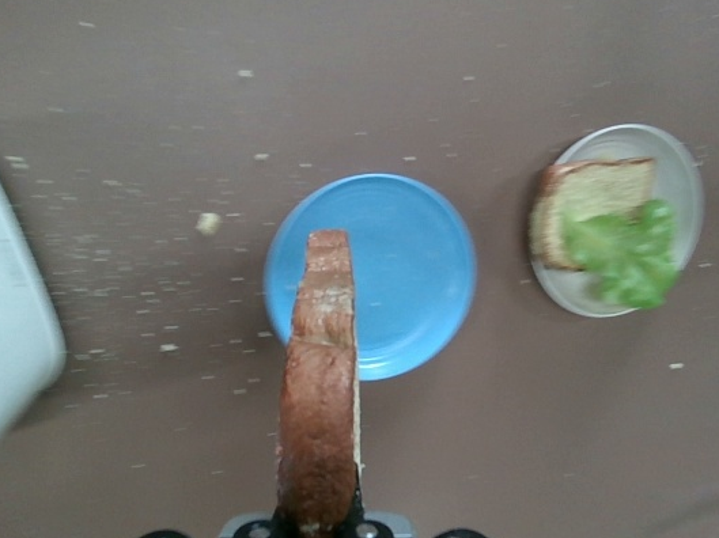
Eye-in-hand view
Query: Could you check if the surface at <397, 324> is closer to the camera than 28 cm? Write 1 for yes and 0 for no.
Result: 0
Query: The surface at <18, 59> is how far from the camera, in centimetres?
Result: ~41.1 cm.
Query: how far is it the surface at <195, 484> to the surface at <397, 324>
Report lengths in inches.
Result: ~10.2 in.
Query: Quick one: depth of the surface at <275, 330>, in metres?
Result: ~0.504 m.
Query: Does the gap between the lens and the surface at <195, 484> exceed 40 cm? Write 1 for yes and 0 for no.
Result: 1
